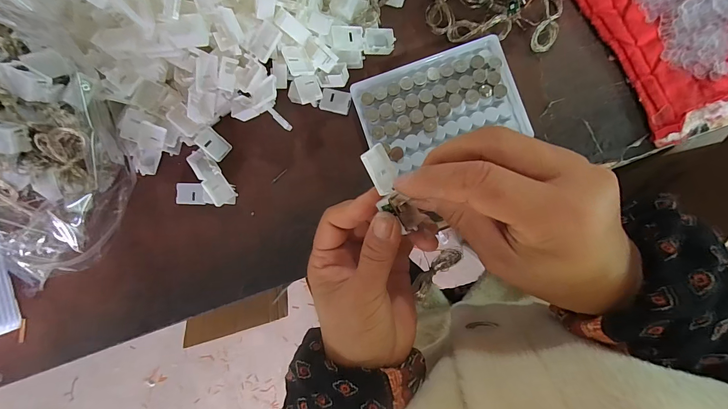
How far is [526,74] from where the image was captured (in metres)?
0.289

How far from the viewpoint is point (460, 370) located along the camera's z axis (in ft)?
0.686

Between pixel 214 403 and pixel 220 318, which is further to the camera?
pixel 214 403

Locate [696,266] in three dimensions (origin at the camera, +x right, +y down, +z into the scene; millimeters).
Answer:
(163, 30, 161)

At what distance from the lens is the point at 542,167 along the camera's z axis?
0.148 metres

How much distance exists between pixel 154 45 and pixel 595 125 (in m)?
0.360

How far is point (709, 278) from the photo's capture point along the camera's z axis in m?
0.155

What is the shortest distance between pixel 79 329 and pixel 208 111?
23.5cm

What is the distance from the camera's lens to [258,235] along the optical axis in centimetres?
29.7

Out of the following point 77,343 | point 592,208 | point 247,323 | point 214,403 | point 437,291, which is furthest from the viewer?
point 214,403

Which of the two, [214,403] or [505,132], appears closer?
[505,132]

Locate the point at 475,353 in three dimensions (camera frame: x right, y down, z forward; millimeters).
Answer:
(73, 98, 216)

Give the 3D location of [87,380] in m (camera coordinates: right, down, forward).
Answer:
(-0.886, 0.563, 1.053)

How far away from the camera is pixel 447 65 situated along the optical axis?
0.915 ft

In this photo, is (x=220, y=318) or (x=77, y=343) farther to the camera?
(x=220, y=318)

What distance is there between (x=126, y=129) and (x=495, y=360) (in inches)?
13.16

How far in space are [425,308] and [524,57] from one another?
0.281 metres

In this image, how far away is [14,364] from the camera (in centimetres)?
30.9

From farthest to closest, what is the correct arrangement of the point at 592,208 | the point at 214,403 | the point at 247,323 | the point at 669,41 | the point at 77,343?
the point at 214,403
the point at 247,323
the point at 77,343
the point at 669,41
the point at 592,208

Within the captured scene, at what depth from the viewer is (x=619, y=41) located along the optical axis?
10.92 inches

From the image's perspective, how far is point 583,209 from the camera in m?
0.135

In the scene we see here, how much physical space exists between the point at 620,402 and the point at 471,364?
0.255 feet

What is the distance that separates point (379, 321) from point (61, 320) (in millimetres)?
314
